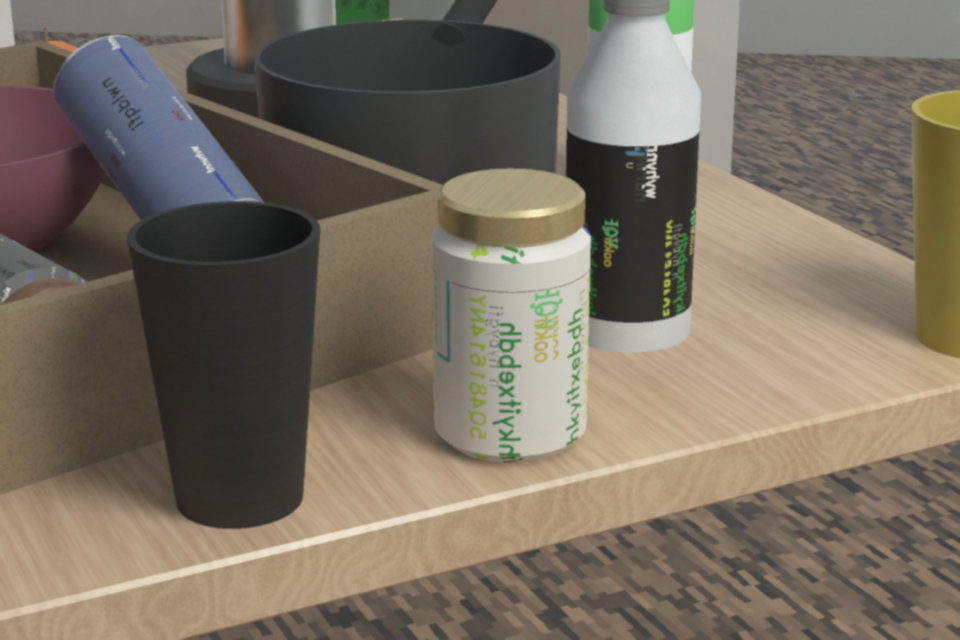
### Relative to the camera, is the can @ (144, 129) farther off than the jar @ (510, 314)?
yes

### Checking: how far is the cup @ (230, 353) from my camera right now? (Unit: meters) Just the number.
0.649

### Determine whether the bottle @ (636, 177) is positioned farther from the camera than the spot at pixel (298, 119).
no

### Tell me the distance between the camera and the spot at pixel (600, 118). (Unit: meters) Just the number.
0.805

